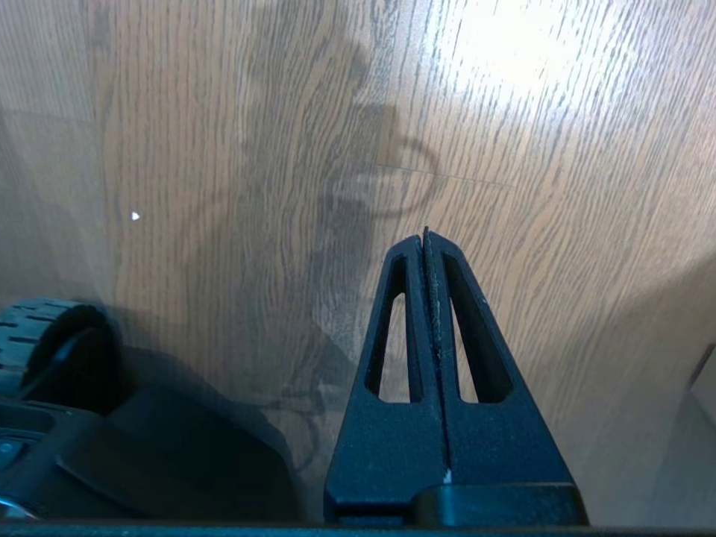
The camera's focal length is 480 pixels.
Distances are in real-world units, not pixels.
The point at column 510, row 45 and the point at column 533, row 179: distance? Answer: 11.1 cm
Work out which of the point at column 255, row 444 and the point at column 533, row 179 is closer to the camera. Answer: the point at column 533, row 179
How far apart, point to point, are the point at column 255, row 444 and the point at column 29, row 309? Answer: 25.1 cm
Find the depth of the point at column 692, row 329. Answer: 46.0 cm
What is the distance between the camera and the point at column 594, row 415? Answer: 51.1 cm
